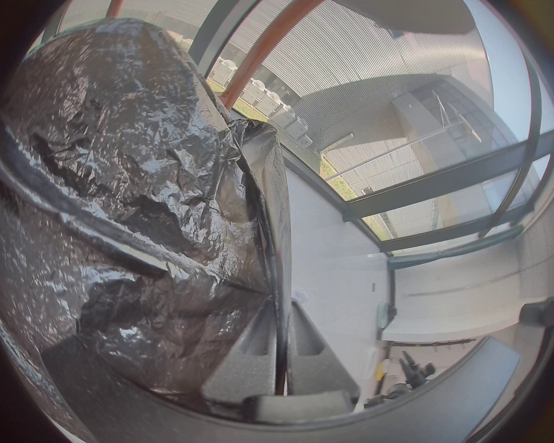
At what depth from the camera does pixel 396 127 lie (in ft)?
1.946

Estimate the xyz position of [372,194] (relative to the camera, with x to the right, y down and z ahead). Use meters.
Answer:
(0.817, -0.230, 1.131)

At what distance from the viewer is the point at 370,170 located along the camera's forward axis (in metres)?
0.921

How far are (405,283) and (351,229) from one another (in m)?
2.235

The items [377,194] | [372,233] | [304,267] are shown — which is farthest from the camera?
[372,233]

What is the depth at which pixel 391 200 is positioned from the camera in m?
0.995

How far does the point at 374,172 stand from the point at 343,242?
627 mm

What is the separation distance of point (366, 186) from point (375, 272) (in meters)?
1.333

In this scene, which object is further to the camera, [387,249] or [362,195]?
[387,249]

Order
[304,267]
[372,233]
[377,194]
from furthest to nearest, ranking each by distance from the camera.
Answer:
[372,233]
[377,194]
[304,267]

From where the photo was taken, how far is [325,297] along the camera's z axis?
35.66 inches

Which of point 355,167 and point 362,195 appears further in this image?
point 362,195

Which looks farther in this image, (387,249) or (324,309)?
(387,249)

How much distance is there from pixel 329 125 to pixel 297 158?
0.960 ft

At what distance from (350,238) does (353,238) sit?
0.314 feet

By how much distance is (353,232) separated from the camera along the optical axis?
1.429 meters

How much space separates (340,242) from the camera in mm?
1184

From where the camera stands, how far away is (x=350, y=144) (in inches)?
30.03

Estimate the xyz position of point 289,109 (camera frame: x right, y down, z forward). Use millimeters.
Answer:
(64, -560, 641)

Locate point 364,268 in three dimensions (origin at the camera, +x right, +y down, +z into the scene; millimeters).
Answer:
(982, 528, 1486)

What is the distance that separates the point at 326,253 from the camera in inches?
39.74

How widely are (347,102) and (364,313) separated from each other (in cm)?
185.7

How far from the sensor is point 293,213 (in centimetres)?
87.9
